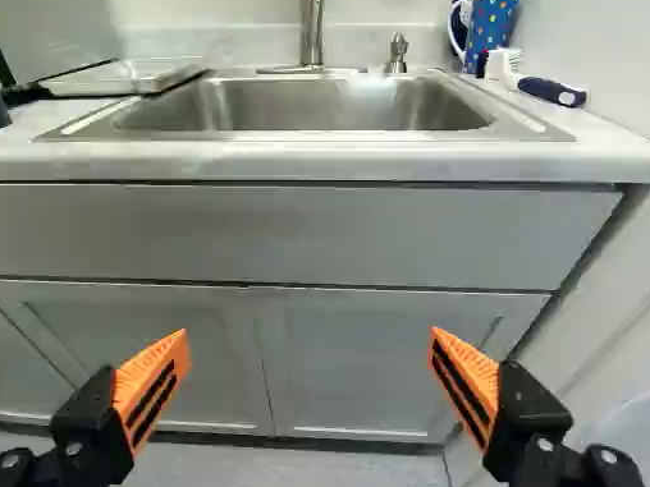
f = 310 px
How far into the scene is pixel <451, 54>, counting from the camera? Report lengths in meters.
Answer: 0.807 m.
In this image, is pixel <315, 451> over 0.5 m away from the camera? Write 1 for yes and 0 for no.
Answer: 1
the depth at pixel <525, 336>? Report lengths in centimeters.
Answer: 54.2 cm.
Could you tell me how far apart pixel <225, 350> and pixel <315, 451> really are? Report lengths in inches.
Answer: 19.1 in.
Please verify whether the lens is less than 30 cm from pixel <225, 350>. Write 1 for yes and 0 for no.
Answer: 0
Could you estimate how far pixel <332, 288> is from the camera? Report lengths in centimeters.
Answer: 45.3 cm.
